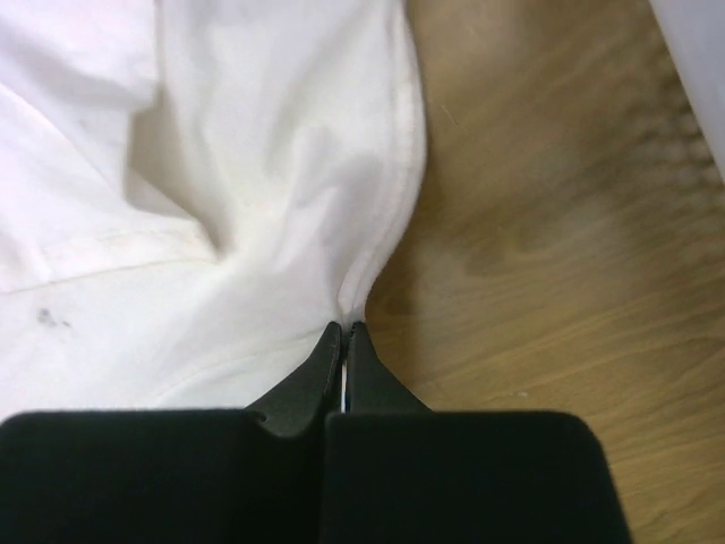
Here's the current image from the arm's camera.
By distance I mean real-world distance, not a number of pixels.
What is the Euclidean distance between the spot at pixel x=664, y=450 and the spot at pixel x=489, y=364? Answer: 8.9 cm
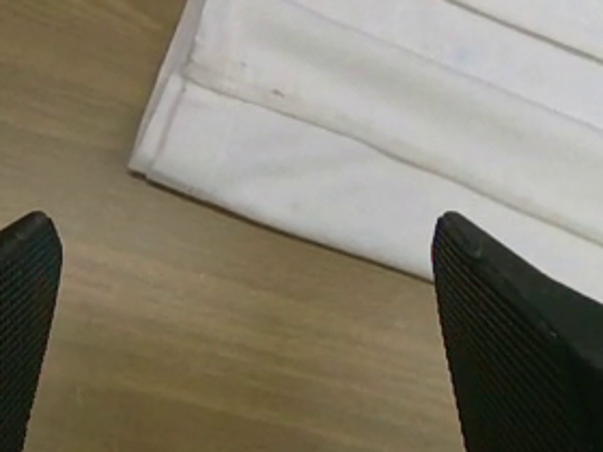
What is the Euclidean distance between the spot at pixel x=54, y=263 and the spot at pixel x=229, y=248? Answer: 14.3 cm
